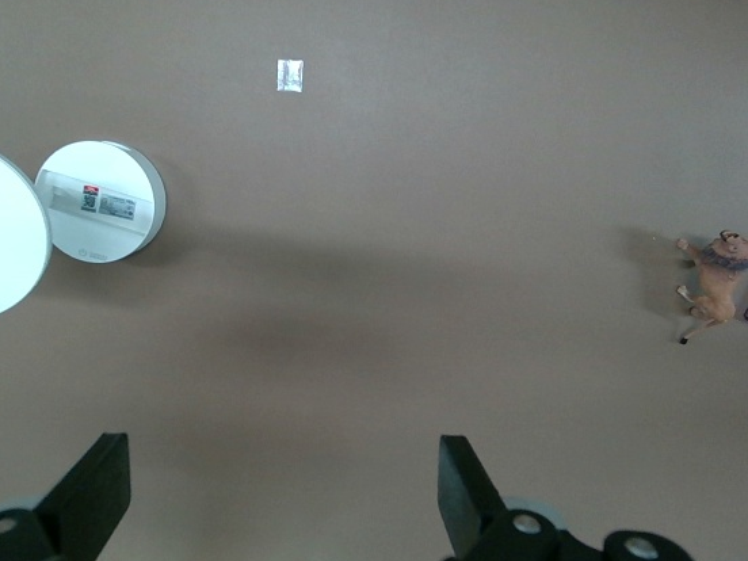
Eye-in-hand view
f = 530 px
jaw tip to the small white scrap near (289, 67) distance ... 16.4 in
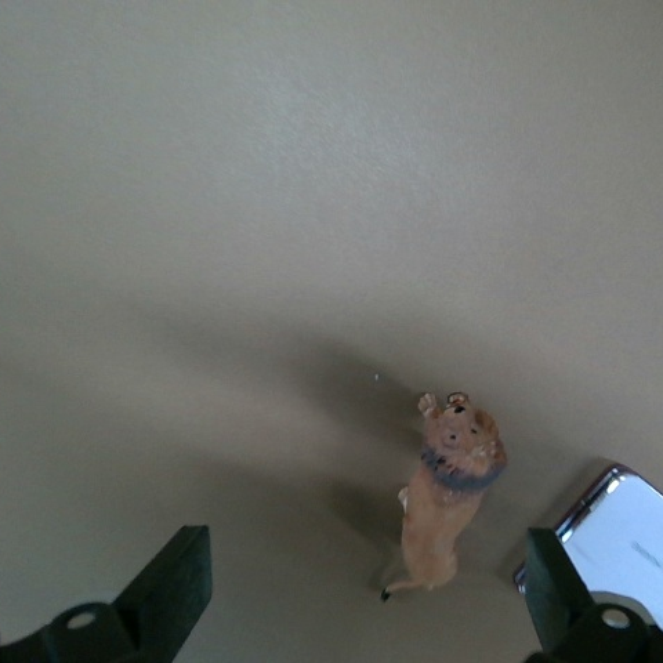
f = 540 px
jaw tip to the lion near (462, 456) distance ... 2.2 in
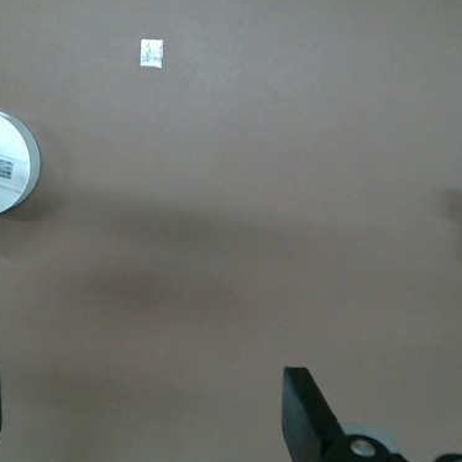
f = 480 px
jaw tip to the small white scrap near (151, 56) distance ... 16.6 in
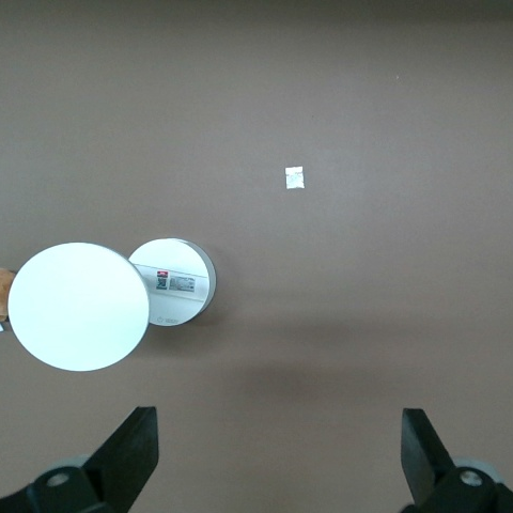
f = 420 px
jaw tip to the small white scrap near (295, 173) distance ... 17.6 in
